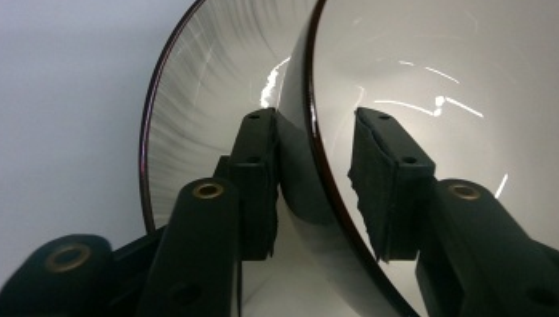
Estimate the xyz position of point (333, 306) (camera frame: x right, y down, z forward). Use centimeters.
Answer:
(1.9, 5.1, 11.9)

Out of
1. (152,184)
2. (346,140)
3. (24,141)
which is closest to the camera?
(152,184)

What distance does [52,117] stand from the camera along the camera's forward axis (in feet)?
0.376

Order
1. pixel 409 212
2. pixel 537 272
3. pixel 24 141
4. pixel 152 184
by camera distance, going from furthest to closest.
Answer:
pixel 24 141 → pixel 152 184 → pixel 409 212 → pixel 537 272

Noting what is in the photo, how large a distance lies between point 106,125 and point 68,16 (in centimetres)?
4.5

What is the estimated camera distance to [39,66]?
11.8 cm

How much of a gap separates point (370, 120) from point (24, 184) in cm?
10.3

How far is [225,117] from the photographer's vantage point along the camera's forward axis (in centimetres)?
12.3

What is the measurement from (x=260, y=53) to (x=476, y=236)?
0.341 ft

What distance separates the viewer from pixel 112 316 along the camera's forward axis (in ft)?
0.164

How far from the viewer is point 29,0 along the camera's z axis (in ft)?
0.407

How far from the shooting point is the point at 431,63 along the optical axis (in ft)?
0.409

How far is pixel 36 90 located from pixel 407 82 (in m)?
0.130

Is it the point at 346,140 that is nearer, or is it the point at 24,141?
the point at 24,141

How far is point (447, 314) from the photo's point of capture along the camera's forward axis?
2.18 inches

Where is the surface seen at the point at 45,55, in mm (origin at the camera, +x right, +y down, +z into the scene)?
(-80, -36, 120)

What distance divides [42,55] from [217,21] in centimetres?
6.1

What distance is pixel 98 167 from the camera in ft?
0.376

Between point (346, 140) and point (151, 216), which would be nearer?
point (151, 216)

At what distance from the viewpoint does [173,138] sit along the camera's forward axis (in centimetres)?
10.2

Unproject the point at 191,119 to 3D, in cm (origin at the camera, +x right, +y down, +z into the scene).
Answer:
(-2.8, -1.3, 11.1)

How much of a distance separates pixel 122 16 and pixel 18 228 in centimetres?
8.2

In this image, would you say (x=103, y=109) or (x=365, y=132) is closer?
(x=365, y=132)
